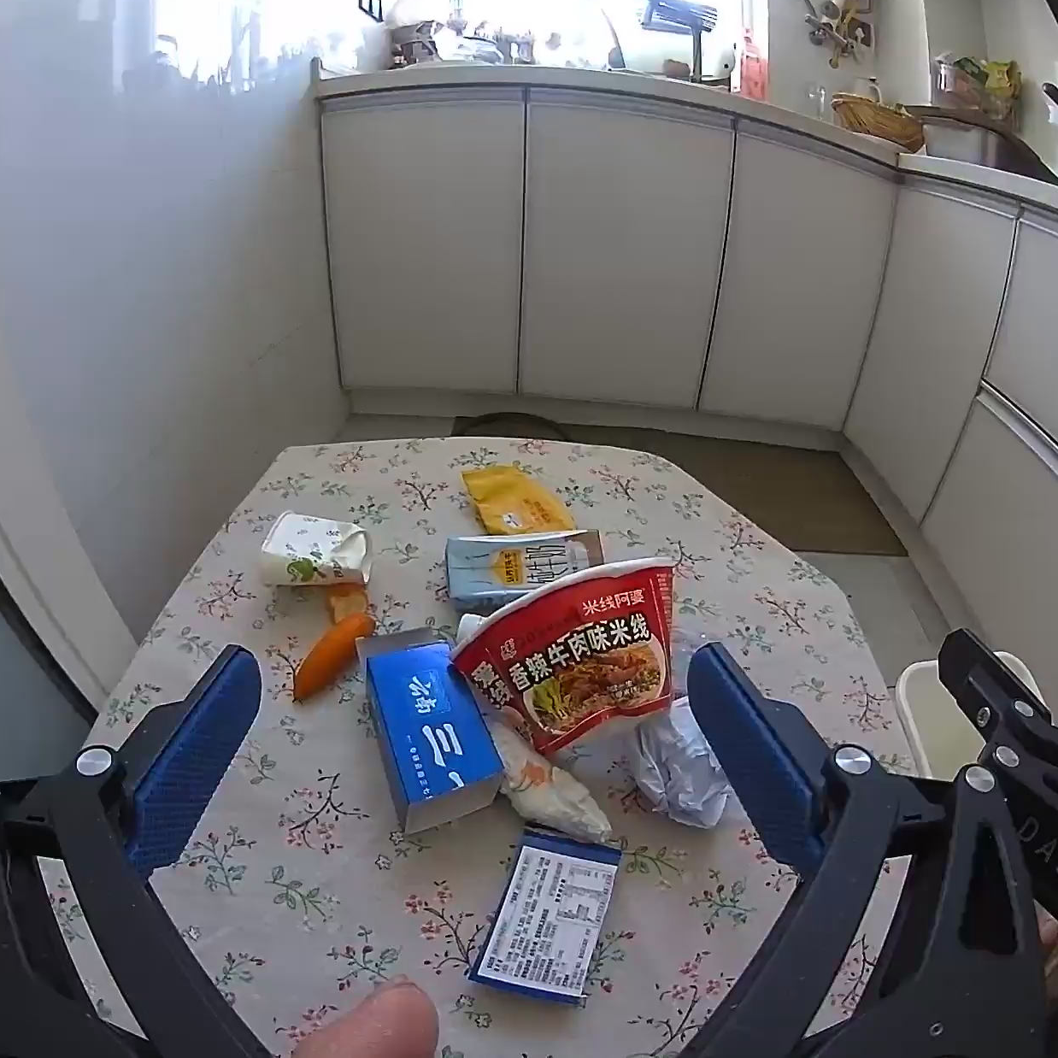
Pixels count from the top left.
Along the image's vertical axis, the yellow wrapper is displaced from the blue box seen at (441, 759) in this direction: up.
Left/right direction to push the yellow wrapper to the crushed white paper cup seen at (303, 550): left.
Which way the red noodle cup seen at (569, 658) moves to reach the crushed white paper cup seen at (303, 550), left or right in the image: left.
camera-frame move from the blue box seen at (441, 759) to the crushed white paper cup seen at (303, 550): 11.9 cm left, 10.3 cm up and 14.2 cm forward
Along the camera's depth axis, the blue box seen at (441, 759) relative to the yellow wrapper is closer.
the depth move for the red noodle cup seen at (569, 658) to reach the yellow wrapper, relative to the camera, is farther
